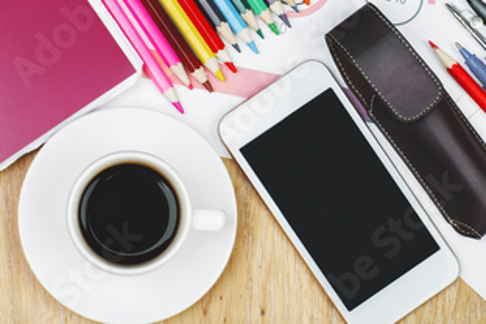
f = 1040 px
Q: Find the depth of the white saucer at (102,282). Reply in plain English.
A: Depth: 533 millimetres.
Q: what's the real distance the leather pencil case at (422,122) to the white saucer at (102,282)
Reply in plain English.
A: roughly 186 millimetres
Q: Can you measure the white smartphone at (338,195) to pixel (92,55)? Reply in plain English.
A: Roughly 148 millimetres in a straight line.
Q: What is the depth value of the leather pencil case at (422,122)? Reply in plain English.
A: It's 554 millimetres away.
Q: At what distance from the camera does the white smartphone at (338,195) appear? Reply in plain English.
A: It's about 555 millimetres away.
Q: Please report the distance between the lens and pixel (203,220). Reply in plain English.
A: Somewhere near 512 millimetres.
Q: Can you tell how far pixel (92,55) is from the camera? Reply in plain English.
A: It's 536 millimetres away.
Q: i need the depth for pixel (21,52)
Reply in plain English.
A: About 531 millimetres.
